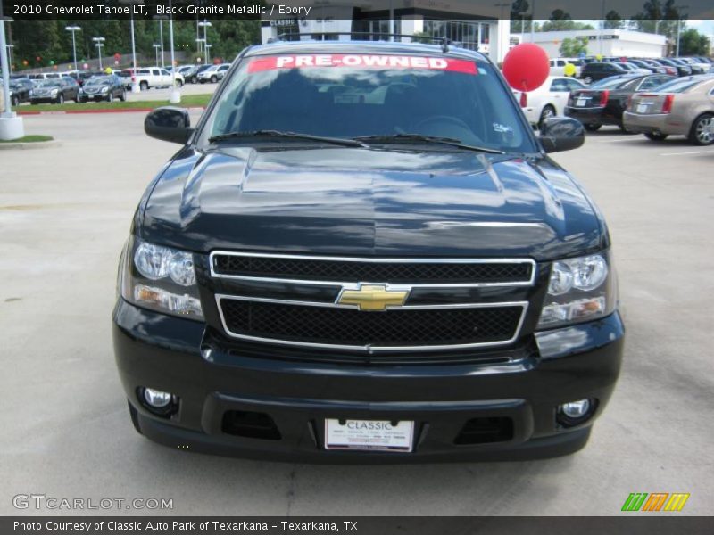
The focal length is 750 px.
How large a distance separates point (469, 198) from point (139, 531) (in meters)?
1.83

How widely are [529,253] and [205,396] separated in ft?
4.18

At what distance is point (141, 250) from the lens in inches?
114

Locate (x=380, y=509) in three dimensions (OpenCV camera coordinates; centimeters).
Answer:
(10, 99, 304)

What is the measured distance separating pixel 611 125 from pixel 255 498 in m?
20.2

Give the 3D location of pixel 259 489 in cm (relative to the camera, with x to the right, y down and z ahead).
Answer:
(-41, 94, 316)

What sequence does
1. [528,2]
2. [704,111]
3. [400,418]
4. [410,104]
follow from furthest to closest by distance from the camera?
[528,2] → [704,111] → [410,104] → [400,418]

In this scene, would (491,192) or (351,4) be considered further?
(351,4)

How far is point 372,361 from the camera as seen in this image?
8.78 feet

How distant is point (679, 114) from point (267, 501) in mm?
16516

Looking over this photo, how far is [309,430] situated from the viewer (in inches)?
105

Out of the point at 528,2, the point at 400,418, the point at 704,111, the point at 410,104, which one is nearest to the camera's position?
the point at 400,418

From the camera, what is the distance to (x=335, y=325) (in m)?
2.69

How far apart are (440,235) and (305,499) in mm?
1254

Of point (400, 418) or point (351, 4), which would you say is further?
point (351, 4)

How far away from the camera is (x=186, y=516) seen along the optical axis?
9.75 ft

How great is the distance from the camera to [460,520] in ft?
9.77

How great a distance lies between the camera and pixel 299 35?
555 cm

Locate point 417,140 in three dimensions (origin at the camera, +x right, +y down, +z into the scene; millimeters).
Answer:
(315, -666, 3920)

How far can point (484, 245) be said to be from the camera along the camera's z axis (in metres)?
2.68

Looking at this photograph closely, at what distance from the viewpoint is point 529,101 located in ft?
73.2

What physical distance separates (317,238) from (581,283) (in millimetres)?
1026
